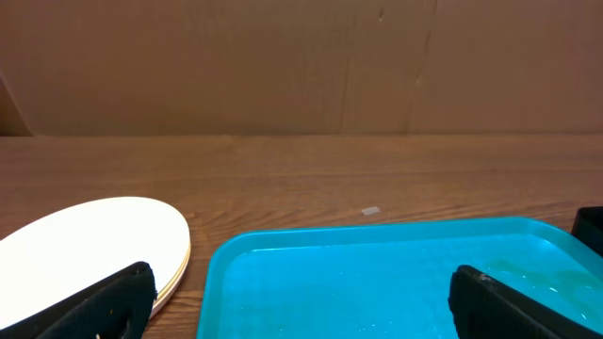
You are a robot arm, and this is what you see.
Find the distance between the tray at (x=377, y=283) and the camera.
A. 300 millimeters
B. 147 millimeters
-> A. 300 millimeters
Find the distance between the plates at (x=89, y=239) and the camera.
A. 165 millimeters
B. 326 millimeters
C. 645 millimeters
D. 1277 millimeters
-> B. 326 millimeters
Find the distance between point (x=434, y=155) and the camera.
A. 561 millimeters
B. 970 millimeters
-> A. 561 millimeters
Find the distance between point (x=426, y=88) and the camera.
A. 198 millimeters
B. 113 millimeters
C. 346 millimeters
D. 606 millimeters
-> D. 606 millimeters
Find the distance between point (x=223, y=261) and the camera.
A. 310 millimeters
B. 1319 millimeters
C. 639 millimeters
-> A. 310 millimeters
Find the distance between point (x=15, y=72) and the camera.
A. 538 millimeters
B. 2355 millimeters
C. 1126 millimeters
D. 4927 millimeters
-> A. 538 millimeters
